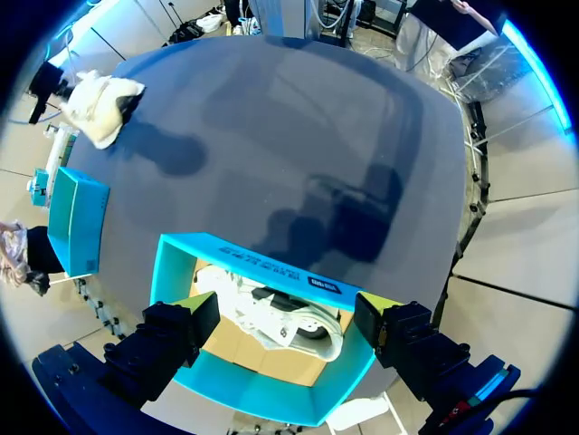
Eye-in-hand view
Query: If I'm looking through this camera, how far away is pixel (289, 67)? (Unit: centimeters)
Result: By my estimate, pixel (289, 67) is 39.2 centimeters from the camera.
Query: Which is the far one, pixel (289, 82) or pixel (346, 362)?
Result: Ranking pixel (289, 82) and pixel (346, 362) by depth, the farther comes out as pixel (289, 82).
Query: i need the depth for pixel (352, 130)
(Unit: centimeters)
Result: The distance between the lens and pixel (352, 130) is 37.8 centimeters.
